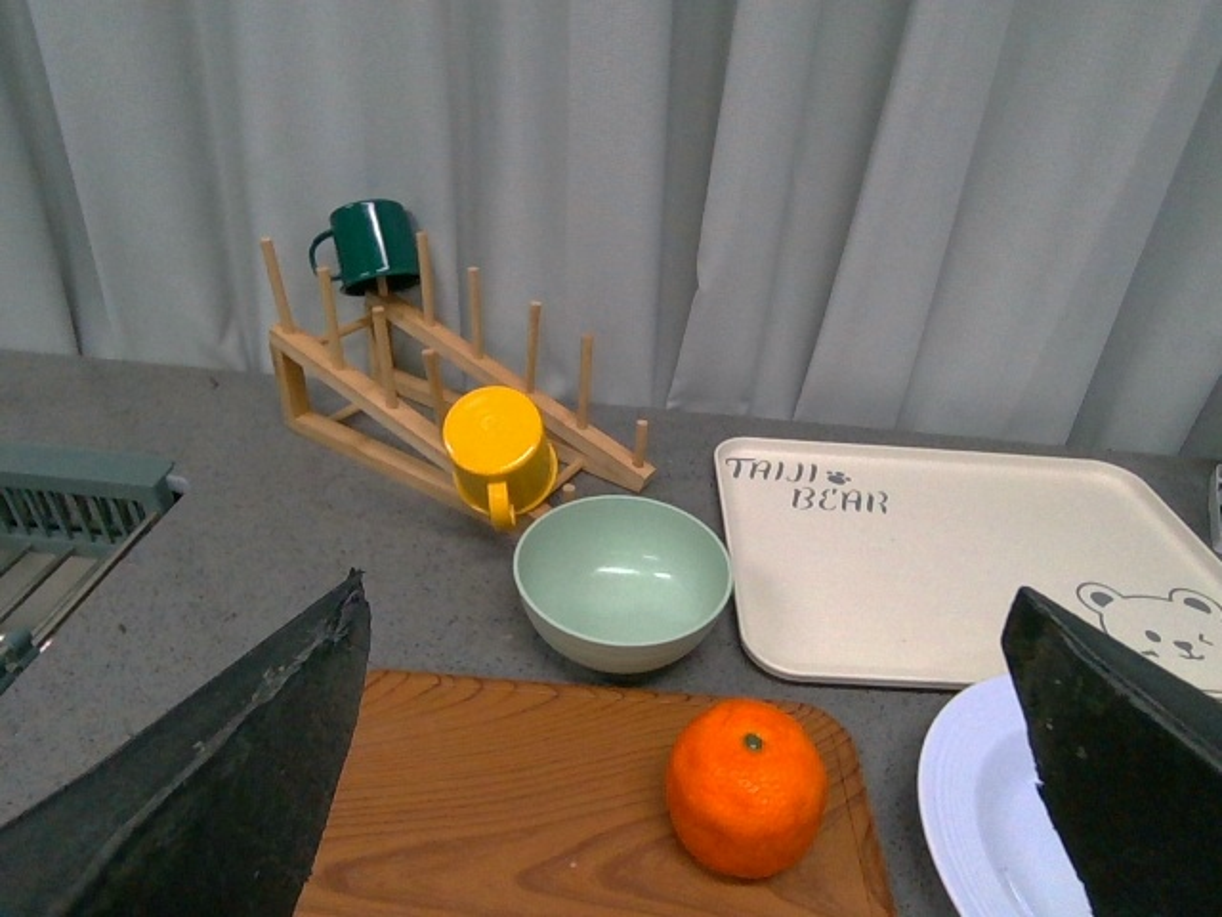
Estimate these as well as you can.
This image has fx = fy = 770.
The orange at pixel x=745, y=772: how wide, in centimeters? Roughly is fine.
7 cm

How far apart are the plate at pixel x=1003, y=864 and the orange at pixel x=745, y=772 in real space, point to point, in centimeters? Roughly is fine.
15 cm

